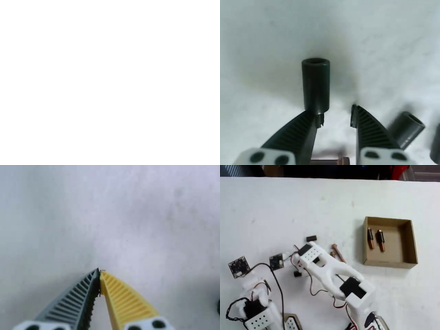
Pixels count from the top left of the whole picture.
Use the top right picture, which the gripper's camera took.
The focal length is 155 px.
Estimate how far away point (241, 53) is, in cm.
10.0
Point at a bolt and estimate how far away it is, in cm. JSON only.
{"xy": [330, 160], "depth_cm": 14.3}
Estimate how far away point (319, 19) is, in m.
0.093
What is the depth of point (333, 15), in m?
0.092
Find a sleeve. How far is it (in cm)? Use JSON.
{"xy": [315, 84], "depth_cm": 10.4}
